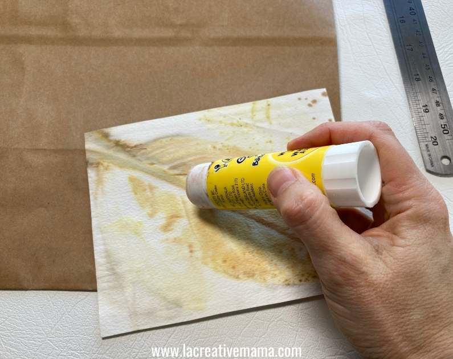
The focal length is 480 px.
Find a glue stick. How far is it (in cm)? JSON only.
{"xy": [314, 163], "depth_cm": 26.8}
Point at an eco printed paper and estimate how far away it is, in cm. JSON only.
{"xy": [184, 236], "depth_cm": 35.0}
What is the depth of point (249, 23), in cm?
42.2
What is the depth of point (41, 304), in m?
0.340
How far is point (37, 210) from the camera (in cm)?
36.0
